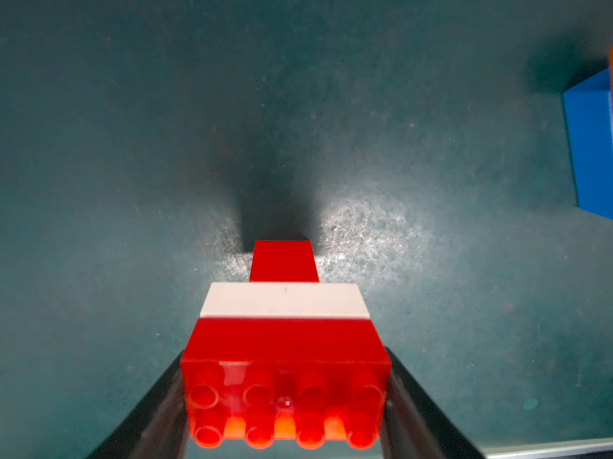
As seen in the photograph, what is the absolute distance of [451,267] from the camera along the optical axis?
16.1cm

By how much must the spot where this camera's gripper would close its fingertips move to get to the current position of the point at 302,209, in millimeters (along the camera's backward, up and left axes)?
(-44, 59, -6)

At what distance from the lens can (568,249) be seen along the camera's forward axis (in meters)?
0.163

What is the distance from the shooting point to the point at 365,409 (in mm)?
77

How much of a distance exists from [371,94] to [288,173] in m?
0.051

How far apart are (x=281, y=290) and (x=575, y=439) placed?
301 mm

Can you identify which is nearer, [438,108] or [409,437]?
[409,437]

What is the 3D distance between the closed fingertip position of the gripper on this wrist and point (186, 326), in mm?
97

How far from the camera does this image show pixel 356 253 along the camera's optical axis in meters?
0.152

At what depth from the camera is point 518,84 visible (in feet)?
0.413

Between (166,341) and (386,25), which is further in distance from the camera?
(166,341)

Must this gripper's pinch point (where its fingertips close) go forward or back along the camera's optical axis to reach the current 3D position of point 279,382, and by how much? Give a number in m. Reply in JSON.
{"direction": "back", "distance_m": 0.023}

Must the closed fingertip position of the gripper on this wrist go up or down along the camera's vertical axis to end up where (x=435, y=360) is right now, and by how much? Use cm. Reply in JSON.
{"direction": "down", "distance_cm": 3.7}

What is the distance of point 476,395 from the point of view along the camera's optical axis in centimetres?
20.7

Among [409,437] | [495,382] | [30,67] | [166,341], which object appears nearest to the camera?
[409,437]

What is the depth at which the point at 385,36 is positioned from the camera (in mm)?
113

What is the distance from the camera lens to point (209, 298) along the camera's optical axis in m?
0.089

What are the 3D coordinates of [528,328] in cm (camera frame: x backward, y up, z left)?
(-18.5, -6.1, -14.4)

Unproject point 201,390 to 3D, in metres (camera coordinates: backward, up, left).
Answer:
(-0.070, -0.042, 0.030)

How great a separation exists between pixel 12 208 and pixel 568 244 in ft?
1.019

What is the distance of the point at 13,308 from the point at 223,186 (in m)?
0.160

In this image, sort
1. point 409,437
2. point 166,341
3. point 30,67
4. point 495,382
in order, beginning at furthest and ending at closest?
point 495,382
point 166,341
point 30,67
point 409,437

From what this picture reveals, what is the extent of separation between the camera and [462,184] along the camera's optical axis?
0.466ft

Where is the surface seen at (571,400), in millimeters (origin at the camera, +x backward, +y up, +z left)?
(-216, -120, -197)

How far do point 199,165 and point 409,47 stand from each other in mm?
109

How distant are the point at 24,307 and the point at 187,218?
0.126m

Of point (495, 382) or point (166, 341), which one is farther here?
point (495, 382)
